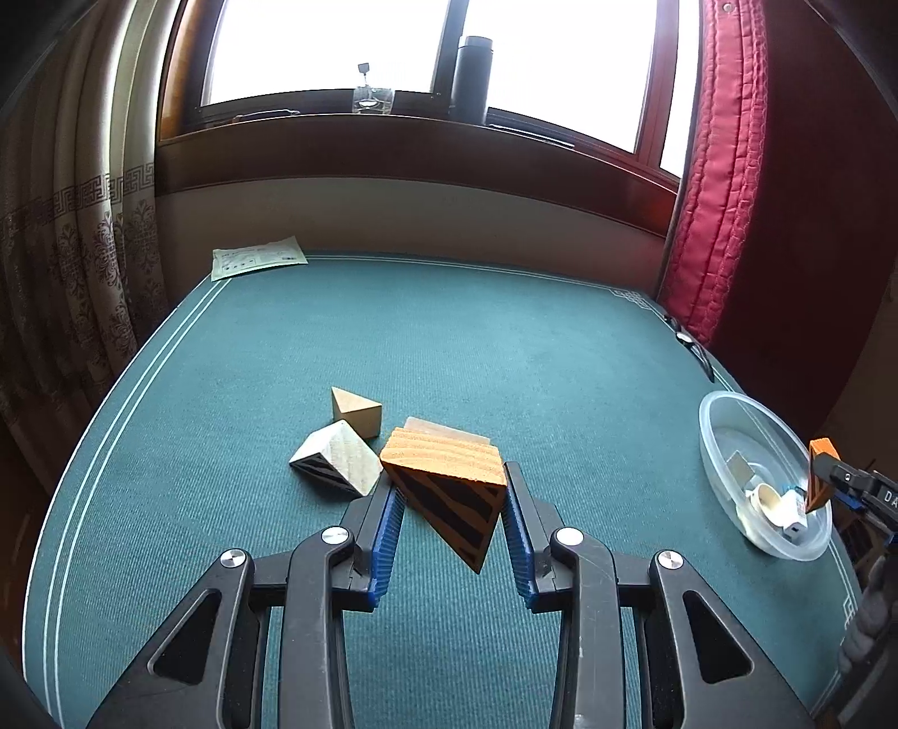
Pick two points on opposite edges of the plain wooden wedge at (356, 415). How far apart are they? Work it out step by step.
Actual size ≈ 3.5 cm
Opposite edges: (332, 406), (380, 424)
Apparent size = √((380 - 332)² + (424 - 406)²) = 51 px
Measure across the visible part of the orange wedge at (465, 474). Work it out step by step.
Actual size ≈ 3.4 cm
Opposite edges: (421, 515), (495, 447)
Apparent size = √((495 - 421)² + (515 - 447)²) = 100 px
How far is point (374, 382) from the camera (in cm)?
28.7
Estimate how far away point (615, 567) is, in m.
0.067
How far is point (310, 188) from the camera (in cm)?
48.8
